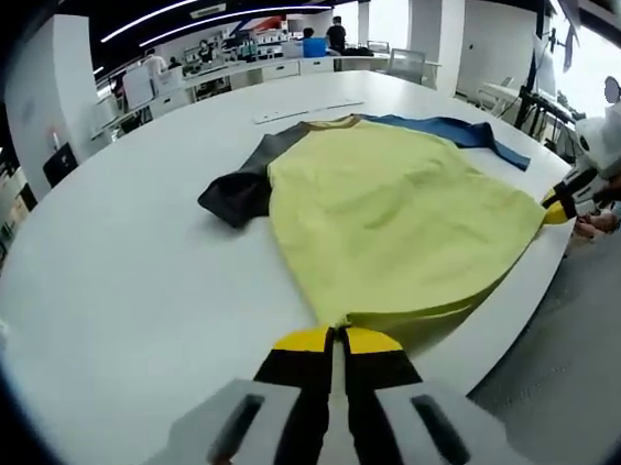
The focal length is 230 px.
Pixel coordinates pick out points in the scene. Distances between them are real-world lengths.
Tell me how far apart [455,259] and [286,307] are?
0.530 feet

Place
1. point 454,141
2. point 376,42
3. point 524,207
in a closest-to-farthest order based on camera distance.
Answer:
point 524,207 → point 454,141 → point 376,42

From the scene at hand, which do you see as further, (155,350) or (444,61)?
(444,61)

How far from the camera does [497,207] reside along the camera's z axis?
0.232 meters

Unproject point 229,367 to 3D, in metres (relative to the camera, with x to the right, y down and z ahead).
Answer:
(-0.068, 0.108, 0.157)

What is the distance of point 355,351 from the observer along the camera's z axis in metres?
0.084

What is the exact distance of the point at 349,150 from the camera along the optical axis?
352mm

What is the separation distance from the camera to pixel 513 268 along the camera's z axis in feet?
0.588

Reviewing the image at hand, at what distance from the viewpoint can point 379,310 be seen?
0.163 m

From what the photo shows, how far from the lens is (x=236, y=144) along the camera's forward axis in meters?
0.428

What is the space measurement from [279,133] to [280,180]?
19.9 cm

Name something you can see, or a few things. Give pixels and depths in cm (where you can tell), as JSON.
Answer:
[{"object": "round white table", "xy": [115, 257]}, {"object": "thin pale strip", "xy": [307, 111], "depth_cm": 52.3}]

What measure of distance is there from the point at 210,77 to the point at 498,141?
103.17 inches

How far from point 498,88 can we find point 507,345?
2.509 metres

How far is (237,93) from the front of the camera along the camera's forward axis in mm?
804

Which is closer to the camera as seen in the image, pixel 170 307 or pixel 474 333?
pixel 474 333

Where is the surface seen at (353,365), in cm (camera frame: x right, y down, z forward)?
(1.5, 4.9, 7.5)

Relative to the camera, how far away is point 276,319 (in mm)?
185
